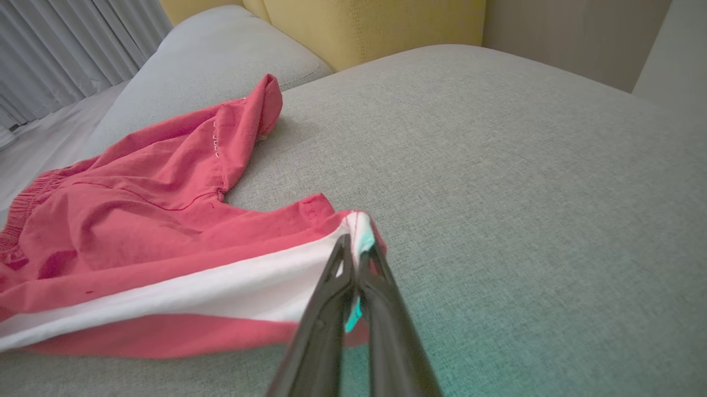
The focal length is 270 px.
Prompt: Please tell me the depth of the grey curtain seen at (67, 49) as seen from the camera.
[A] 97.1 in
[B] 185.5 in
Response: [A] 97.1 in

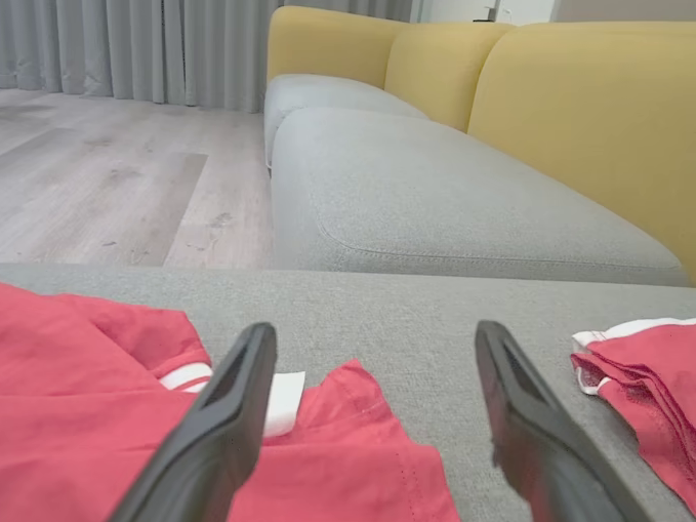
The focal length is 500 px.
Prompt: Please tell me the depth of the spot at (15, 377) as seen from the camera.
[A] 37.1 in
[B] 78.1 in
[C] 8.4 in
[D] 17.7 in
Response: [C] 8.4 in

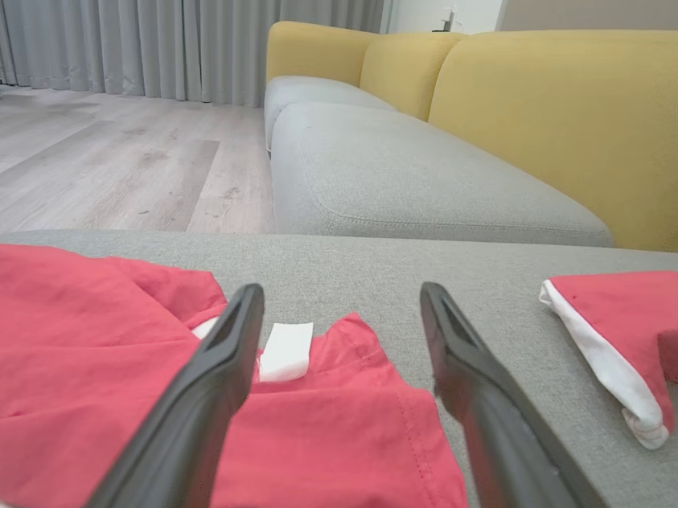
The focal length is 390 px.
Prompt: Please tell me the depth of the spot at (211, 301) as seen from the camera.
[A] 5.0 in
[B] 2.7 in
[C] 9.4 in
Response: [C] 9.4 in

